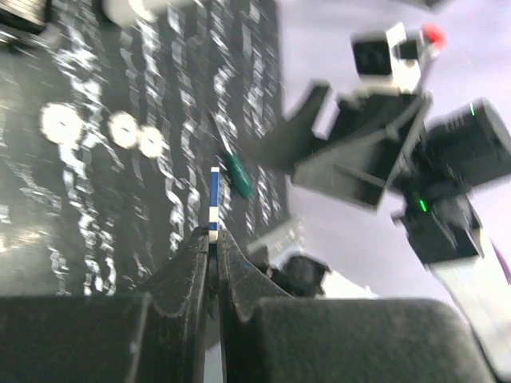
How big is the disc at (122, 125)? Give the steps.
Real size ≈ 4.2 cm
Edges: (120, 112), (128, 148)
Size in the image = √((128 - 120)² + (148 - 112)²) = 37 px
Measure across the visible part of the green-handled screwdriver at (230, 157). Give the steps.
Real size ≈ 15.9 cm
Edges: (210, 111), (248, 198)
Size in the image = √((248 - 210)² + (198 - 111)²) = 95 px
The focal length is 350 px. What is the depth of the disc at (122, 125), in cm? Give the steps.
Depth = focal length × real size / size in the image = 350 × 4.2 / 37 = 39.7 cm
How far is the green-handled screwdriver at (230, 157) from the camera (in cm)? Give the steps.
Depth = focal length × real size / size in the image = 350 × 15.9 / 95 = 58.6 cm
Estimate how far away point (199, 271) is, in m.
0.097
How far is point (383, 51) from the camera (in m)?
0.298
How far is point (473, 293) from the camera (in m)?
0.376
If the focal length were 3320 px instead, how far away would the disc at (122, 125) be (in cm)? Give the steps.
Depth = focal length × real size / size in the image = 3320 × 4.2 / 37 = 376.9 cm
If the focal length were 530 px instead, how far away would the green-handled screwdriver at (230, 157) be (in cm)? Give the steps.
Depth = focal length × real size / size in the image = 530 × 15.9 / 95 = 88.7 cm
